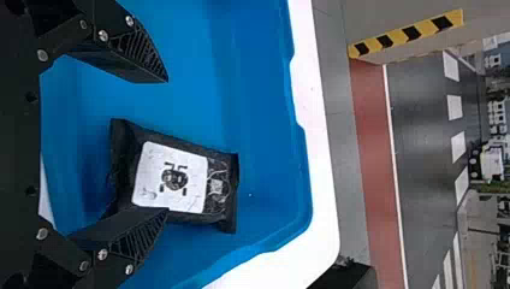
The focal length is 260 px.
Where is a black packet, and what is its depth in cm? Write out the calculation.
Pixel: (175, 175)
Edges: (112, 167), (237, 184)
Apparent size = sqrt((237 - 112)^2 + (184 - 167)^2) = 126 px
True size ≈ 12.3 cm
Distance from the camera = focal length * true size / apparent size = 260 * 12.3 / 126 = 25.4 cm
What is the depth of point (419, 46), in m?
2.148
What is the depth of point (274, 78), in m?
0.311
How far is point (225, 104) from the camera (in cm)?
33.0
